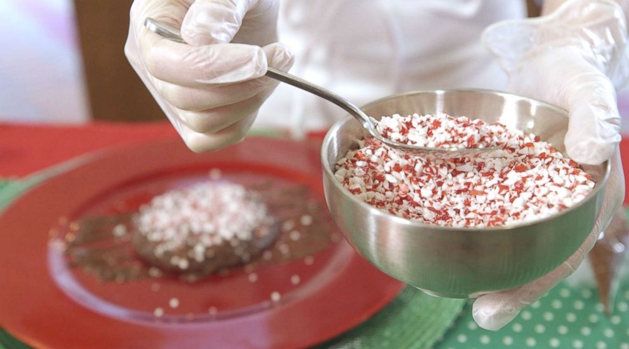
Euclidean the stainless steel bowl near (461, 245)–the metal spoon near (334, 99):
11.7 cm.
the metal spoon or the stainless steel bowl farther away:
The metal spoon.
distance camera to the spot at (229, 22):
48.7 cm.
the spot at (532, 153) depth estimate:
45.8 cm.
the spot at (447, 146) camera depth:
44.4 cm.
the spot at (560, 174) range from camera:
43.7 cm.
